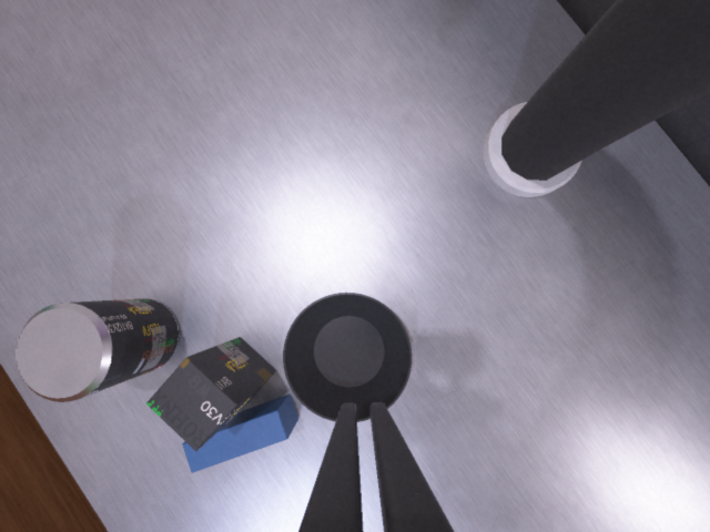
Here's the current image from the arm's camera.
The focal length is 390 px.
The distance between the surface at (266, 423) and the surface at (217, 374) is 7.6 centimeters.
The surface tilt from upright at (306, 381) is 36°.
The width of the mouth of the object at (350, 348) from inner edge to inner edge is 11.3 centimeters.
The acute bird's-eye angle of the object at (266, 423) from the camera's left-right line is 20°.
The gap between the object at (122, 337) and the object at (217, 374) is 4.0 centimeters.
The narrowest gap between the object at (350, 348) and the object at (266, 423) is 1.5 centimeters.
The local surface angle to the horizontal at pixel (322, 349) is 0°.
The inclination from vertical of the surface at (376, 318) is 37°.
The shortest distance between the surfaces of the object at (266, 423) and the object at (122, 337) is 7.2 centimeters.
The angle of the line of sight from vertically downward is 4°.
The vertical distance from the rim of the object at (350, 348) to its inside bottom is 3.1 centimeters.
